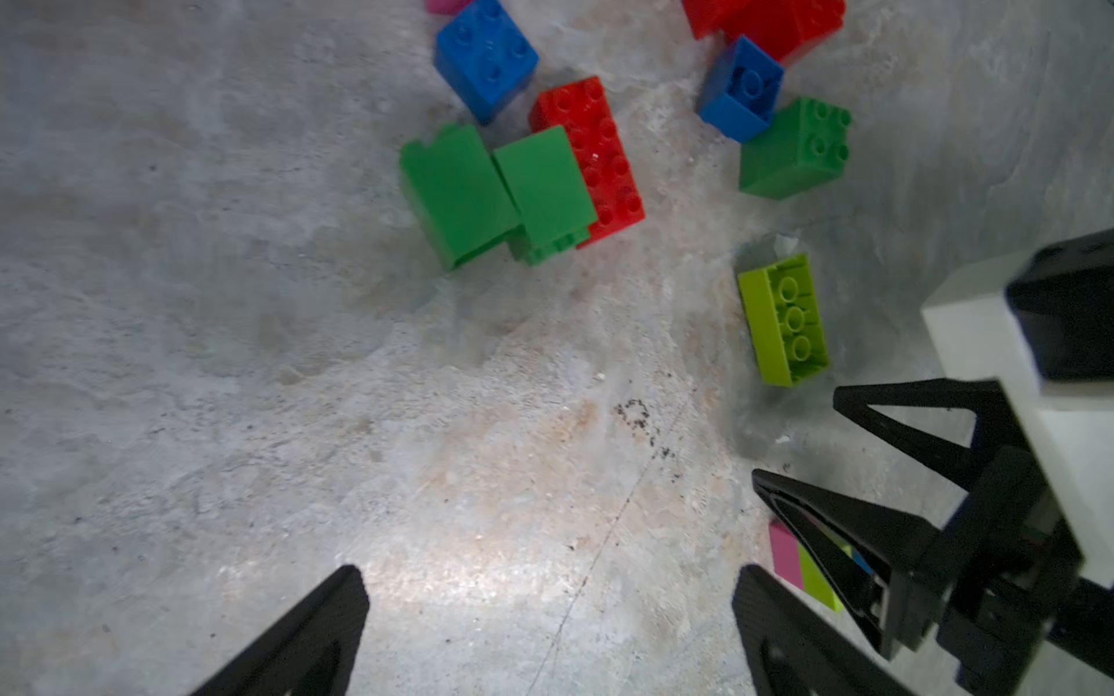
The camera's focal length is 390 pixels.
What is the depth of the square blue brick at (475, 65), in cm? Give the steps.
Real span ≈ 3.5 cm
Edge pixels: (451, 85), (519, 32)
Apparent span = sqrt((519 - 451)^2 + (85 - 32)^2) = 86 px
Distance from the camera = focal length * real span / apparent span = 390 * 3.5 / 86 = 15.9 cm
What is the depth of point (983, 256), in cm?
30.5
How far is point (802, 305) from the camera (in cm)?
22.4
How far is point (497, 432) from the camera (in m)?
0.19
